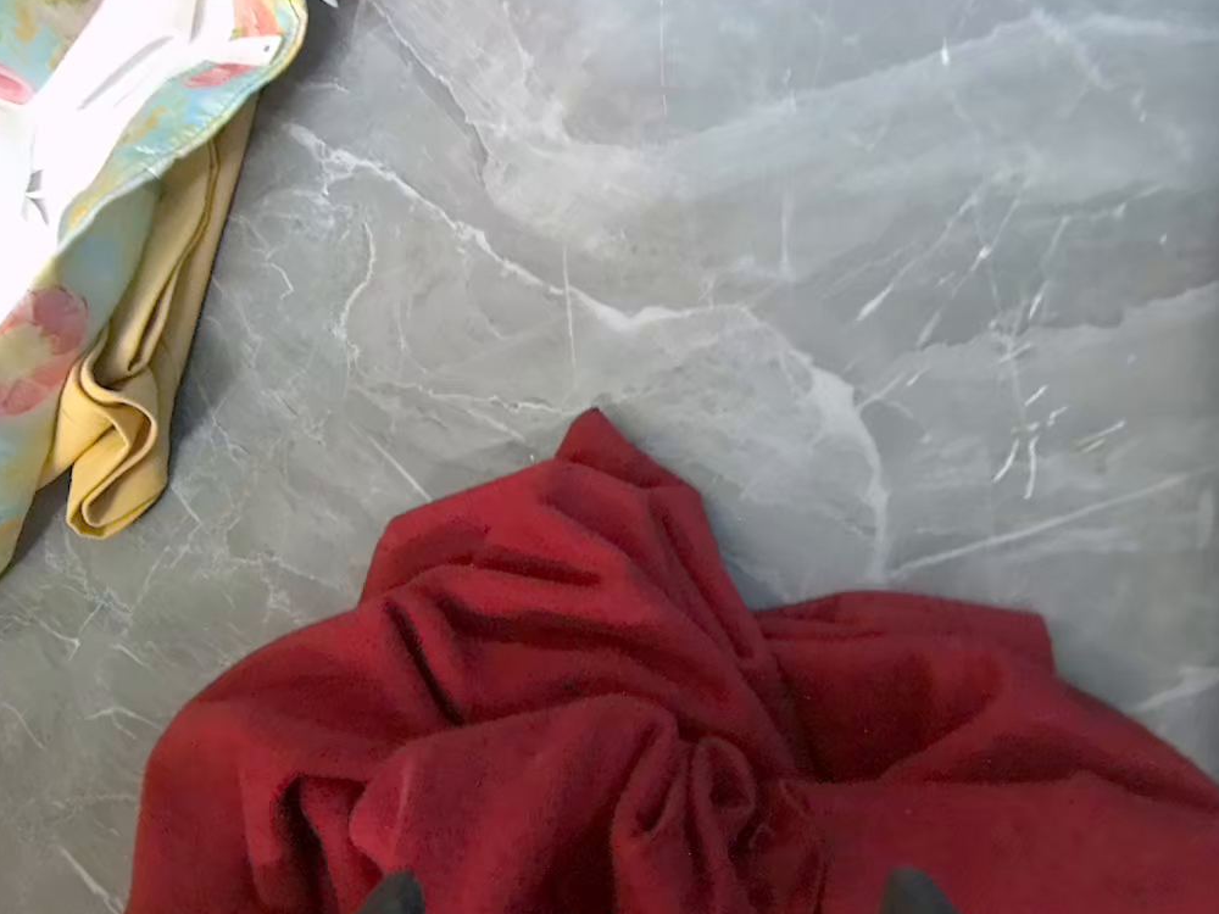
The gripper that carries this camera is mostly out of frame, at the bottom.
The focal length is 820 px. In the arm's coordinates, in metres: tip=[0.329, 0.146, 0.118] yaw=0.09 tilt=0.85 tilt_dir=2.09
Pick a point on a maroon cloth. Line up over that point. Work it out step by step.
Maroon cloth: at (650, 773)
Going straight down, the gripper lands at: (774, 843)
Gap right in the picture ≈ -0.017 m
Gap up in the picture ≈ 0.012 m
Picture right, in the arm's axes = (cos(yaw), sin(yaw)) = (cos(0.09), sin(0.09)) = (0.996, 0.090)
Picture up, in the arm's axes = (-sin(yaw), cos(yaw)) = (-0.090, 0.996)
Move = gap right × picture right + gap up × picture up = -0.017 × (0.996, 0.090) + 0.012 × (-0.090, 0.996) = (-0.018, 0.010) m
Goal = tip + move = (0.329, 0.146) + (-0.018, 0.010) = (0.311, 0.156) m
Distance to move = √((-0.018)² + 0.010²) = 0.021 m
Lined up before moving (within 0.02 m)? 0.021 ≥ 0.02, so no
